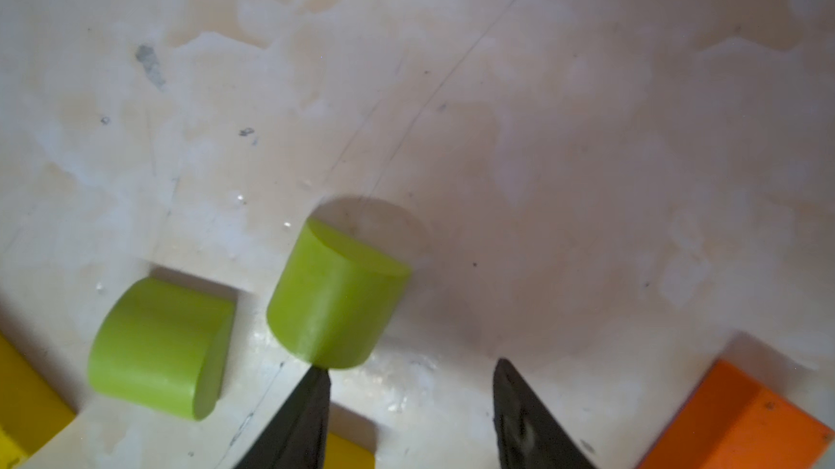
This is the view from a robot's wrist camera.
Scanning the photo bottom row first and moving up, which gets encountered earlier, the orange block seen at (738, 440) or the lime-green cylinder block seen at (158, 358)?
the orange block
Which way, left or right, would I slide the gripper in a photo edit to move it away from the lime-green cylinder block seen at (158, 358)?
right
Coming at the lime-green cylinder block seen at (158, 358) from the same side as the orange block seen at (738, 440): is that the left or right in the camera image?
right
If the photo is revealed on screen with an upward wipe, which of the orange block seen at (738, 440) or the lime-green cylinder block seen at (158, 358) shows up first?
the orange block
